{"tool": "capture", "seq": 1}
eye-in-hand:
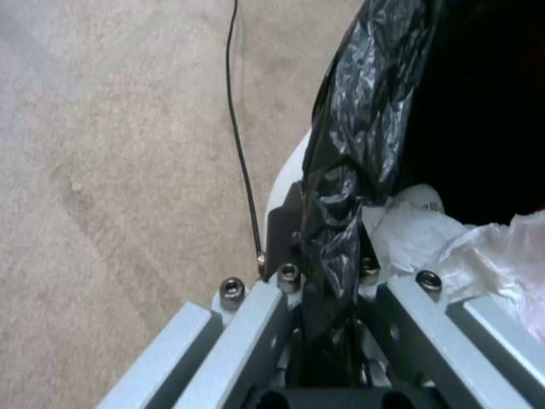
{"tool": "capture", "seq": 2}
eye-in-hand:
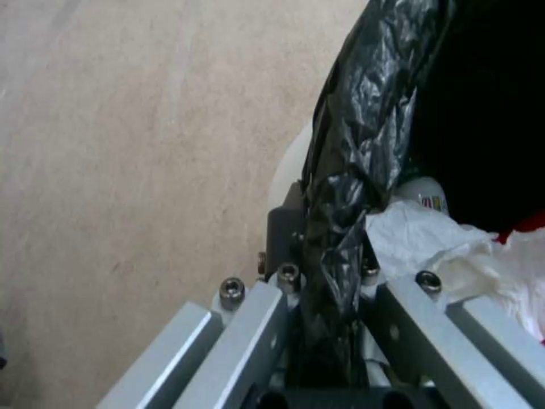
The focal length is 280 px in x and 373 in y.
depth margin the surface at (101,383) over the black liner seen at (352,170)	26.4 centimeters.
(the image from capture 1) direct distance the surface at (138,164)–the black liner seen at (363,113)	42.5 centimeters.
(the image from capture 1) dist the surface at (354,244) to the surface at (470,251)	9.8 centimeters.
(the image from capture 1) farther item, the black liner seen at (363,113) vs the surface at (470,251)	The surface at (470,251).
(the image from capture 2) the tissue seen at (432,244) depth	17.0 centimeters.
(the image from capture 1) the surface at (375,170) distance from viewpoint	9.9 centimeters.
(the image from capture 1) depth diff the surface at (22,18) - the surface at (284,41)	14.7 centimeters.
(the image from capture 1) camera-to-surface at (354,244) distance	9.9 centimeters.
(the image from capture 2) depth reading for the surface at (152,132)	57.7 centimeters.
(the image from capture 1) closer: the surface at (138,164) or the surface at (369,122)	The surface at (369,122).
